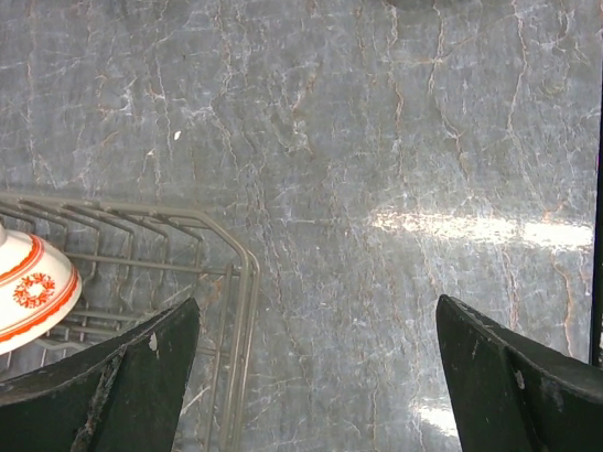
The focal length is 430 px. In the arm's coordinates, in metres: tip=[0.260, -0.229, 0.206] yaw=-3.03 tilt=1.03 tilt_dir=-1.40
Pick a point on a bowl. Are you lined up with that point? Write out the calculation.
Bowl: at (22, 286)
Spot straight below the gripper: (344, 315)
Error right in the picture ≈ -0.201 m
Error up in the picture ≈ 0.018 m
Picture right, in the arm's axes = (cos(yaw), sin(yaw)) = (cos(-3.03), sin(-3.03)) = (-0.994, -0.111)
Picture up, in the arm's axes = (-sin(yaw), cos(yaw)) = (0.111, -0.994)
Move = error right * picture right + error up * picture up = -0.201 * (-0.994, -0.111) + 0.018 * (0.111, -0.994) = (0.202, 0.004) m
New position = tip + move = (0.260, -0.229) + (0.202, 0.004) = (0.462, -0.225) m
Distance to move = sqrt(0.202^2 + 0.004^2) = 0.202 m
Lined up (within 0.02 m)? 0.202 >= 0.02, so no
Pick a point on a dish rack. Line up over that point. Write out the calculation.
Dish rack: at (142, 258)
Spot straight below the gripper: (344, 315)
Error right in the picture ≈ -0.165 m
Error up in the picture ≈ 0.047 m
Picture right, in the arm's axes = (cos(yaw), sin(yaw)) = (cos(-3.03), sin(-3.03)) = (-0.994, -0.111)
Picture up, in the arm's axes = (-sin(yaw), cos(yaw)) = (0.111, -0.994)
Move = error right * picture right + error up * picture up = -0.165 * (-0.994, -0.111) + 0.047 * (0.111, -0.994) = (0.169, -0.028) m
New position = tip + move = (0.260, -0.229) + (0.169, -0.028) = (0.429, -0.257) m
Distance to move = sqrt(0.169^2 + (-0.028)^2) = 0.171 m
Already lined up (within 0.02 m)? 0.171 >= 0.02, so no
